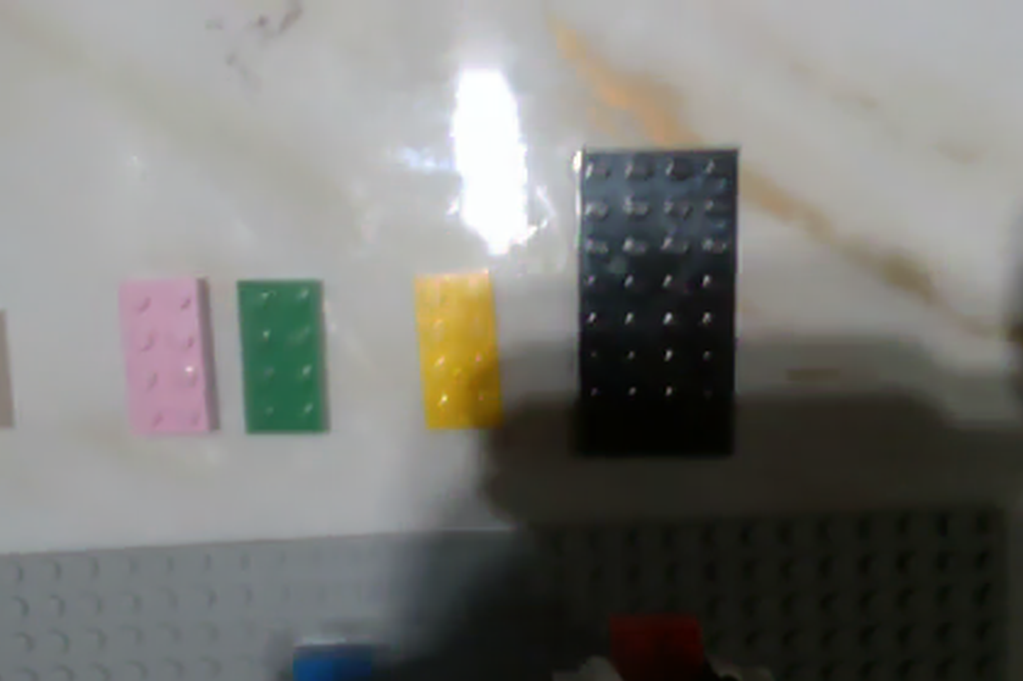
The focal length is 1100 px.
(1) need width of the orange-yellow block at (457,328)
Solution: 0.016 m
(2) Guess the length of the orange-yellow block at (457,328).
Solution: 0.031 m
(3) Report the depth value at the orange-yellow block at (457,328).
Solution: 0.224 m
